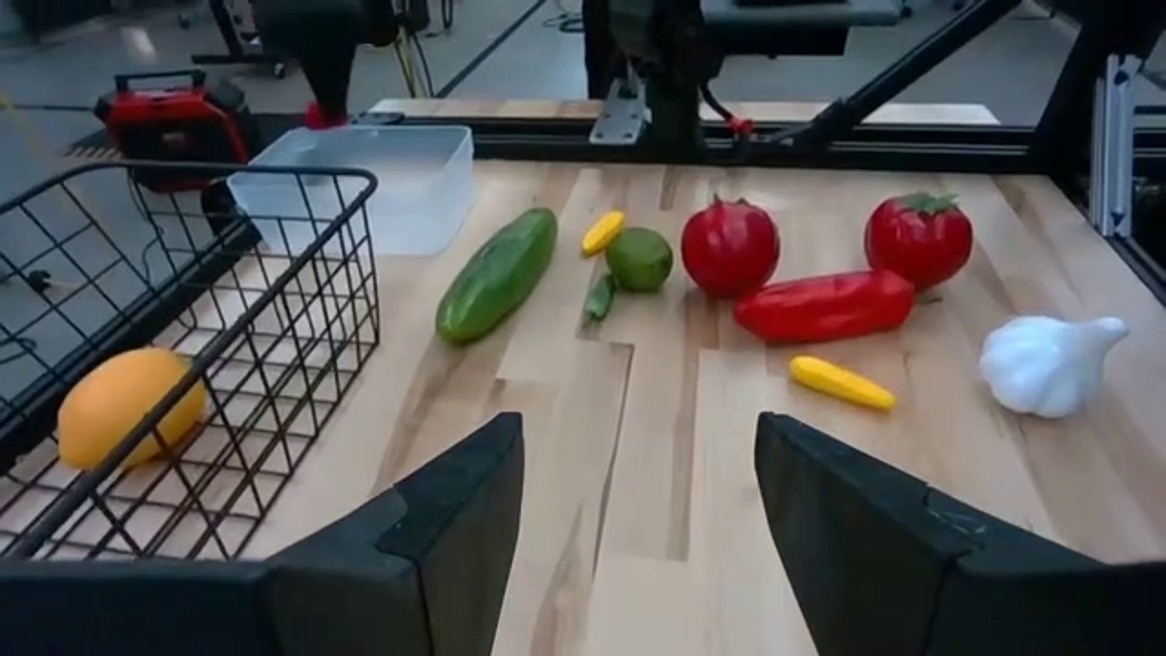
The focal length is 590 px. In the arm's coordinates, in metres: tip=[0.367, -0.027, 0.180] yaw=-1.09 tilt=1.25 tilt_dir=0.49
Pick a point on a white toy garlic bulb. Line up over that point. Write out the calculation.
White toy garlic bulb: at (1048, 361)
Going straight down, the gripper lands: below the picture
Error right in the picture: about 0.239 m
Error up in the picture: about 0.171 m
Picture right, in the arm's axes = (cos(yaw), sin(yaw)) = (cos(-1.09), sin(-1.09)) = (0.462, -0.887)
Picture up, in the arm's axes = (-sin(yaw), cos(yaw)) = (0.887, 0.462)
Move = error right * picture right + error up * picture up = 0.239 * (0.462, -0.887) + 0.171 * (0.887, 0.462) = (0.262, -0.133) m
Target = tip + move = (0.367, -0.027) + (0.262, -0.133) = (0.629, -0.160) m
Distance to move = sqrt(0.262^2 + (-0.133)^2) = 0.294 m
Lined up before moving (within 0.02 m)? 0.294 >= 0.02, so no
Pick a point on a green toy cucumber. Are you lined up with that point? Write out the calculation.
Green toy cucumber: at (496, 274)
Going straight down, the gripper lands: below the picture
Error right in the picture: about -0.083 m
Error up in the picture: about 0.285 m
Picture right, in the arm's axes = (cos(yaw), sin(yaw)) = (cos(-1.09), sin(-1.09)) = (0.462, -0.887)
Picture up, in the arm's axes = (-sin(yaw), cos(yaw)) = (0.887, 0.462)
Move = error right * picture right + error up * picture up = -0.083 * (0.462, -0.887) + 0.285 * (0.887, 0.462) = (0.214, 0.205) m
Target = tip + move = (0.367, -0.027) + (0.214, 0.205) = (0.581, 0.178) m
Distance to move = sqrt(0.214^2 + 0.205^2) = 0.296 m
Lined up (within 0.02 m)? 0.296 >= 0.02, so no
